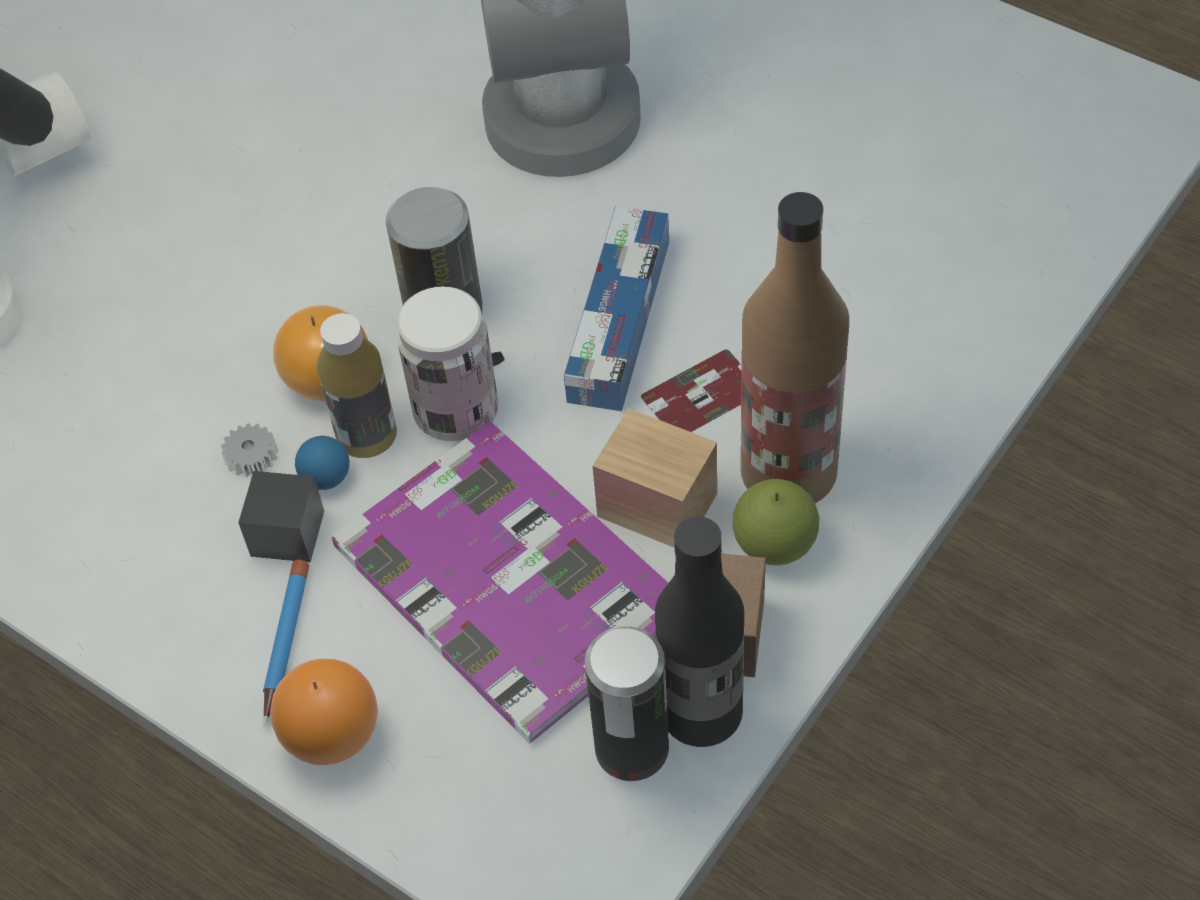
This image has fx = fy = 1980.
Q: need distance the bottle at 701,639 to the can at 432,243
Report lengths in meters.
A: About 0.43 m.
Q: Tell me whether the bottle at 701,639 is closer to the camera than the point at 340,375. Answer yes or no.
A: Yes.
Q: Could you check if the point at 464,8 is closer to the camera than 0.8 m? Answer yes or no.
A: No.
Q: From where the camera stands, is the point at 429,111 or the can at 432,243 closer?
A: The can at 432,243.
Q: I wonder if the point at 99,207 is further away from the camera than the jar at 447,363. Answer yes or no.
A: Yes.
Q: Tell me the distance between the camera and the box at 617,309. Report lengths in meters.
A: About 1.61 m.
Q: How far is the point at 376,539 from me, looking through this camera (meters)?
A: About 1.52 m.
